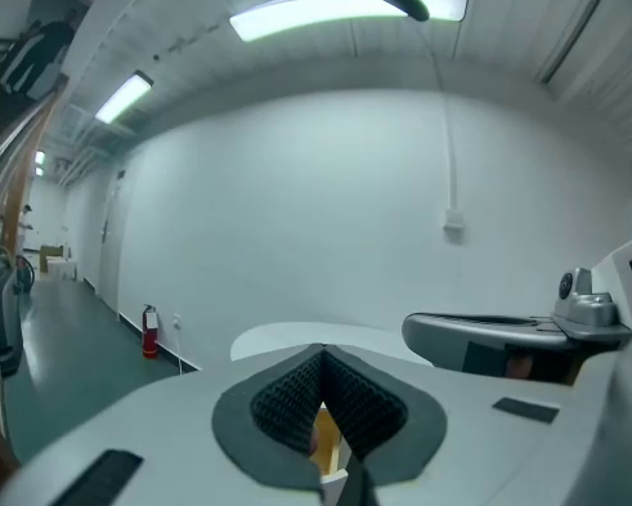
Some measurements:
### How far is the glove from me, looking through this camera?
no glove in view

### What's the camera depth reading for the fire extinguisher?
1.24 metres

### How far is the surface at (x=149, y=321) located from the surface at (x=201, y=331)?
0.51 metres

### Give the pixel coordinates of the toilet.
not in this picture

